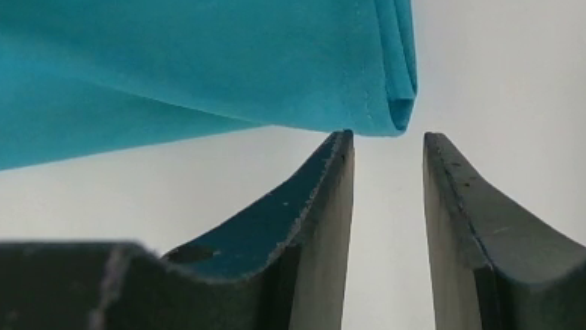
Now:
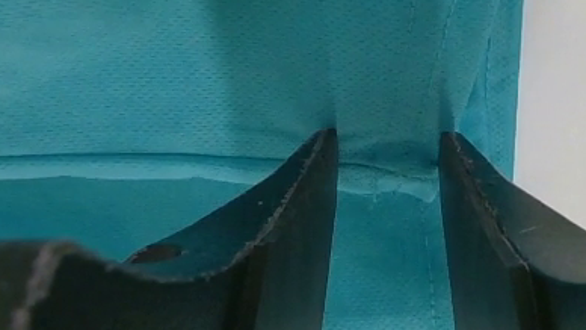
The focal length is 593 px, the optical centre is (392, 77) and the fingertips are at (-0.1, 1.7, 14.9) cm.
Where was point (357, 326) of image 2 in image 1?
[294, 102]
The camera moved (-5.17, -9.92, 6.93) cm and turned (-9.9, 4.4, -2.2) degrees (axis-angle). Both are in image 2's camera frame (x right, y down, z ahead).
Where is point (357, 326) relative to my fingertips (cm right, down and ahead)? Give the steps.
Same point in image 1: (294, 102)
Lens distortion: small
Without the rotation = (294, 102) rotated by (9.9, -4.4, 2.2) degrees = (246, -6)
Shift in y = -6 - 326 = -332 px
Pixels from centre = -6 - 77 = -83 px
Depth = (focal length * move down - pixels from centre * move ahead) / shift = (593 * (-9.92) - (-83) * 6.93) / (-332) = (-5882.56 - (-575.19)) / (-332) = -5307.37 / (-332) = 16.0 cm
Right of the camera = (x - centre x) * depth / focal length = (357 - 392) * 16.0 / 593 = -0.9 cm
Down from the camera = (y - centre y) * depth / focal length = (326 - 77) * 16.0 / 593 = 6.7 cm
Offset = (right, down, depth) - fingertips = (-0.9, 6.7, 16.0) - (-0.1, 1.7, 14.9) = (-0.8, 5.0, 1.1) cm
Between the fingers? no
